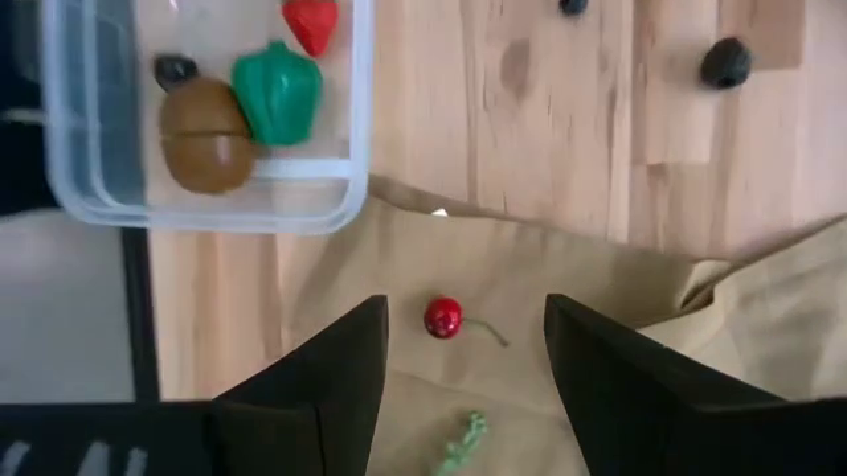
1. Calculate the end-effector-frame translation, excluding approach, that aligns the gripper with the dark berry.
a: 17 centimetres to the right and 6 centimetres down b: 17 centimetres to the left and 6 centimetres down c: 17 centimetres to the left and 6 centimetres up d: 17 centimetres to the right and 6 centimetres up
c
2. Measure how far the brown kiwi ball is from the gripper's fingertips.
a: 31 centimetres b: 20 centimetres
b
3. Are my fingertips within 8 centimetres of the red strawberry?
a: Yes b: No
b
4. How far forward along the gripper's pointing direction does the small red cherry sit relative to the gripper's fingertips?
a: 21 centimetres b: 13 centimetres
b
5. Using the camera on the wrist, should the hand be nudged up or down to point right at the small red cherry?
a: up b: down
b
